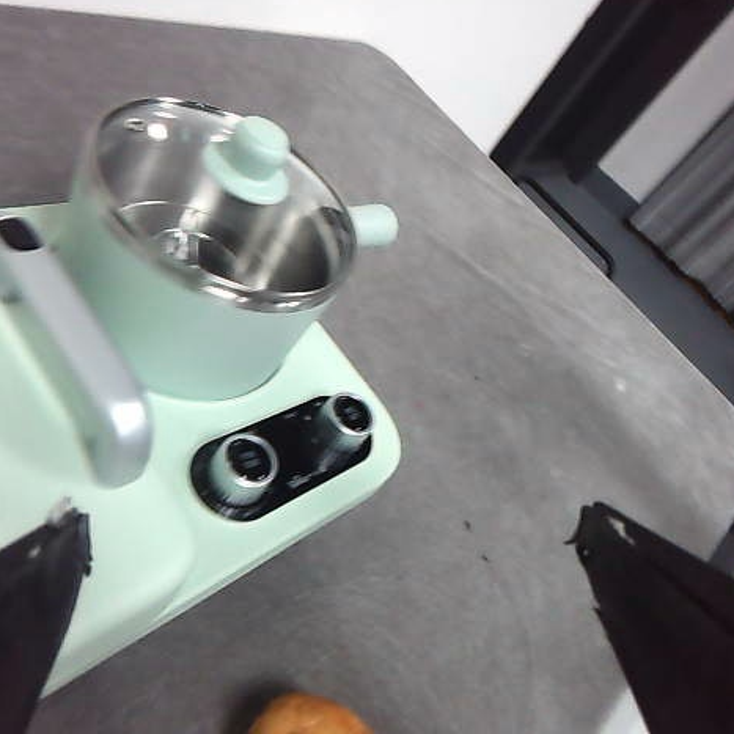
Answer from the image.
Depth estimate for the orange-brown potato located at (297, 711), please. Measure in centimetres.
36.3

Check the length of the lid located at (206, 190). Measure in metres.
0.155

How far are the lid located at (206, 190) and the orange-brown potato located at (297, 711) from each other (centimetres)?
27.5

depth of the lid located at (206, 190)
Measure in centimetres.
38.7

